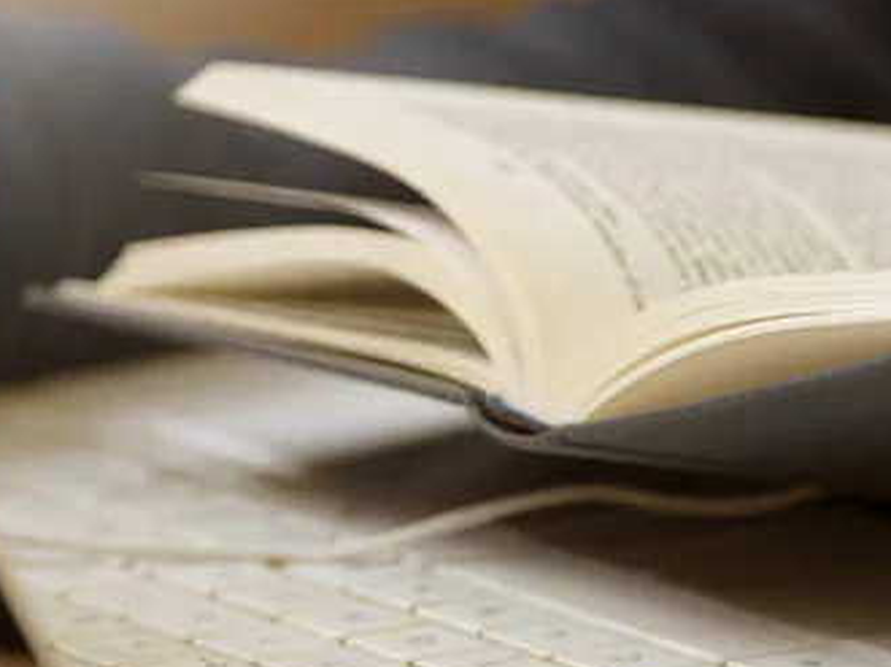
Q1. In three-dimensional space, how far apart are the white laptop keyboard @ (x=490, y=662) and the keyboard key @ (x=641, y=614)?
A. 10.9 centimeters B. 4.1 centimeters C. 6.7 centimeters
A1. B

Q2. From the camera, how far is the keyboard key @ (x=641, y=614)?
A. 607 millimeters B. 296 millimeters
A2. A

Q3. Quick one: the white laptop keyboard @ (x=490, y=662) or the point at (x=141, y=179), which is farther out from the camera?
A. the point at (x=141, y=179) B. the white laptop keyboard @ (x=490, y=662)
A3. A

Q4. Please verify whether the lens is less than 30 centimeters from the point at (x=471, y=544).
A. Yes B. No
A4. B

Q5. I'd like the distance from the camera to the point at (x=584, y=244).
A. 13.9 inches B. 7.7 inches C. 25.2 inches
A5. C

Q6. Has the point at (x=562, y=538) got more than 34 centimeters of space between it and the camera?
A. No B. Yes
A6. B

